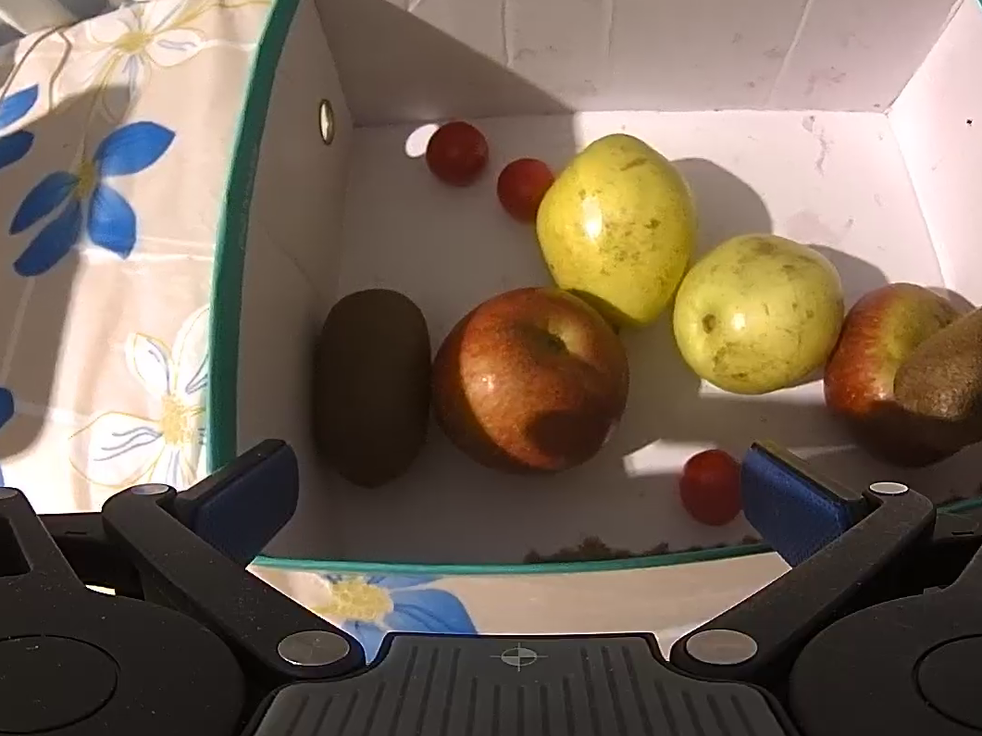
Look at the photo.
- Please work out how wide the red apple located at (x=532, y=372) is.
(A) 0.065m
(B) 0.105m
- A
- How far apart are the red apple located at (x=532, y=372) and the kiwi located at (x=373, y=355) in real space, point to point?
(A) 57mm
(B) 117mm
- A
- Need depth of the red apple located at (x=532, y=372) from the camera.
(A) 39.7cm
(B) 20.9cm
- B
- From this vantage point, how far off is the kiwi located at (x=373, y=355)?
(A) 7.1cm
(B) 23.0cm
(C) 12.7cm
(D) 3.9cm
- B
